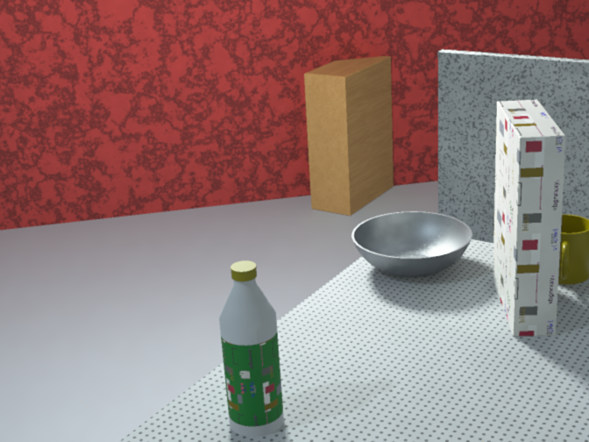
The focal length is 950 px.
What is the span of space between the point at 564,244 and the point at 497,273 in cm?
11.0

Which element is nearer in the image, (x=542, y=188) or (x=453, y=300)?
(x=542, y=188)

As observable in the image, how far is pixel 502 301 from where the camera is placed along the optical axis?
4.677 feet

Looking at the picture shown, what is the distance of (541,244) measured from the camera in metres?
1.290

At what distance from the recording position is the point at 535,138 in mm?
1234

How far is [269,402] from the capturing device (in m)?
1.146

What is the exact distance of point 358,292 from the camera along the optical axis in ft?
4.934

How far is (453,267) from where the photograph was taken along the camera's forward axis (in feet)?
5.152

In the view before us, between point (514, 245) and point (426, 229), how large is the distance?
346 mm

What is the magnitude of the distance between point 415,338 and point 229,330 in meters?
0.355

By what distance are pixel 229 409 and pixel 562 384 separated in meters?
0.432

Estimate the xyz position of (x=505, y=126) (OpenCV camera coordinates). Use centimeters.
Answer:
(29.9, -13.3, 134.1)

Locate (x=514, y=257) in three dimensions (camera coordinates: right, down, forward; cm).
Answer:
(30.4, 5.0, 130.6)

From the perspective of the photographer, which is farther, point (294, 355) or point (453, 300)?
point (453, 300)

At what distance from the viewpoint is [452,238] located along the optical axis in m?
1.603

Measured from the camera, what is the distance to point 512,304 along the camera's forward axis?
134.3 cm

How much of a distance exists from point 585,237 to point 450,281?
21.8cm

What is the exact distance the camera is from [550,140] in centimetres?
123.4

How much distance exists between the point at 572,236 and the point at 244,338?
1.999 ft

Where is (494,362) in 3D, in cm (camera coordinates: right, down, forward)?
(27.2, 19.2, 128.4)
